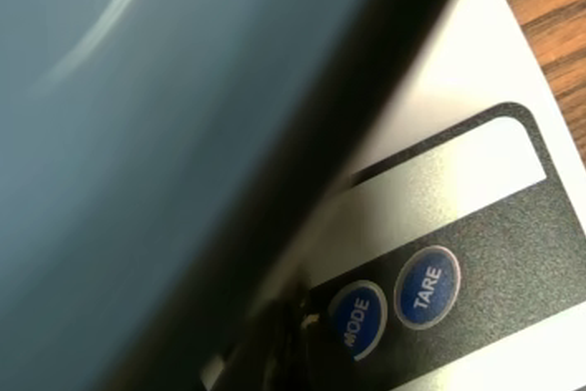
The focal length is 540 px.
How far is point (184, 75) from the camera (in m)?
0.117
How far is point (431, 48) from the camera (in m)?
0.095
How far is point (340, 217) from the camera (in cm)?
9.6
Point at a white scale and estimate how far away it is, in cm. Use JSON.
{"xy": [475, 294], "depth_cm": 9.7}
